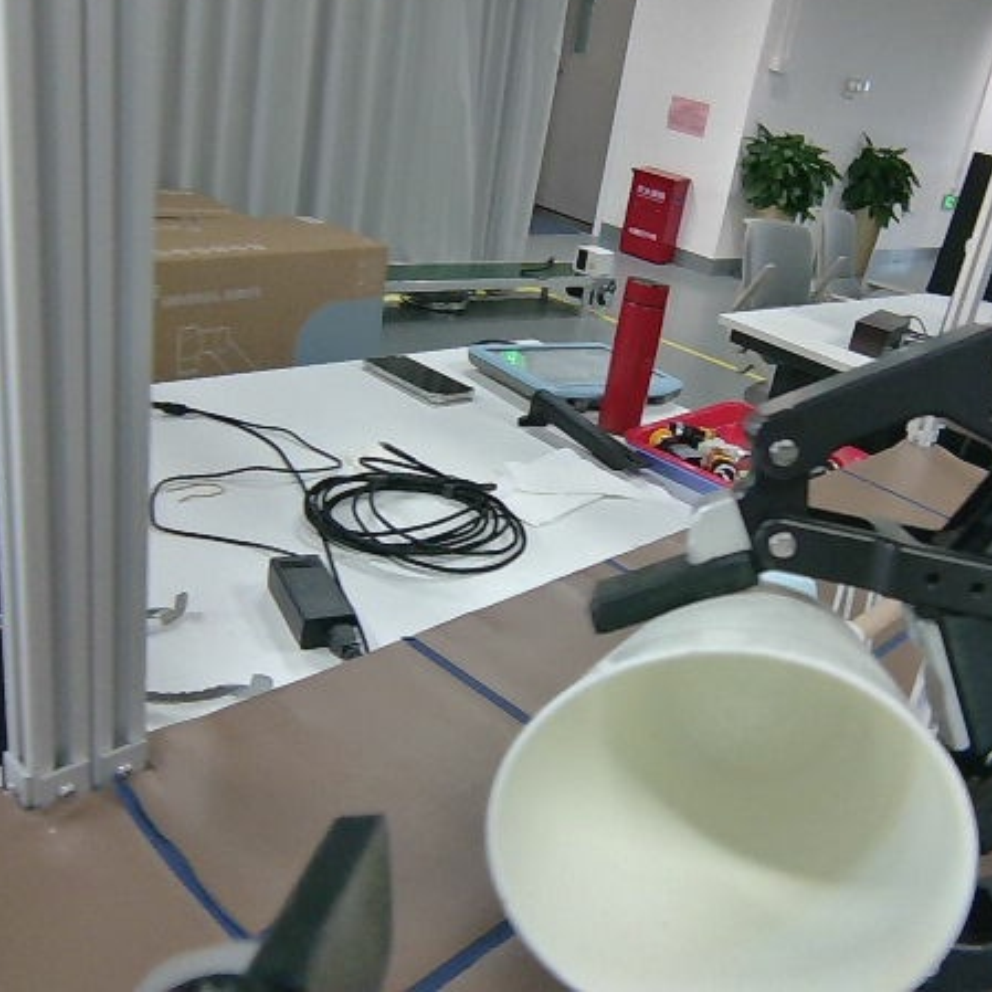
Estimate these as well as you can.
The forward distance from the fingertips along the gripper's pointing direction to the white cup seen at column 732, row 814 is 5.1 centimeters.
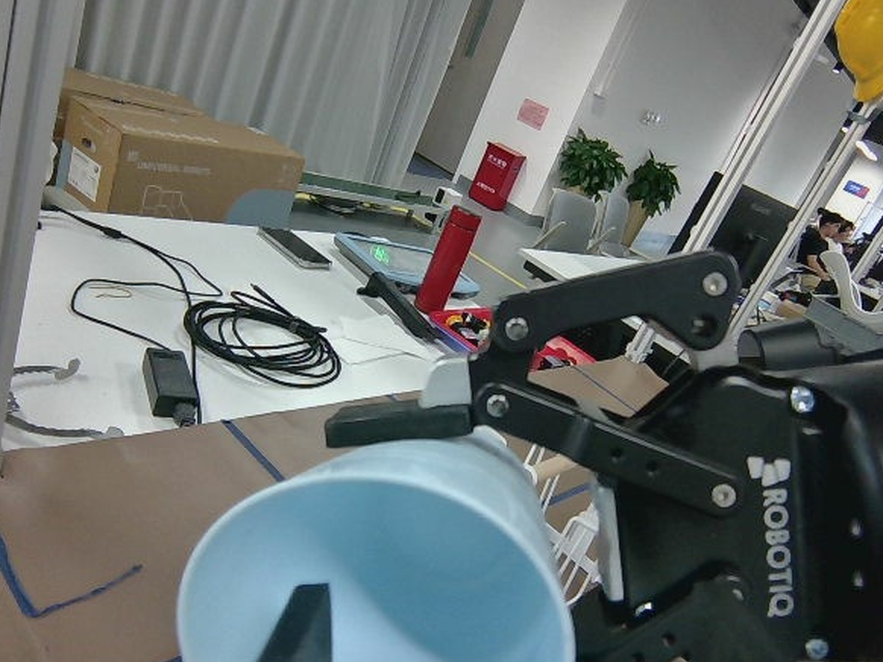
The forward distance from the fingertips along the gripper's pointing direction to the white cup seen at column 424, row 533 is 3.1 centimeters.
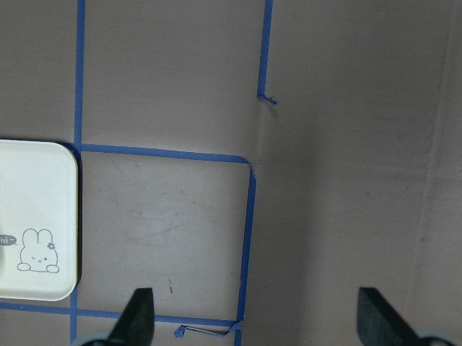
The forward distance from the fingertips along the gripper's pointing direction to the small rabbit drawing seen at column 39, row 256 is 30.0 centimeters.
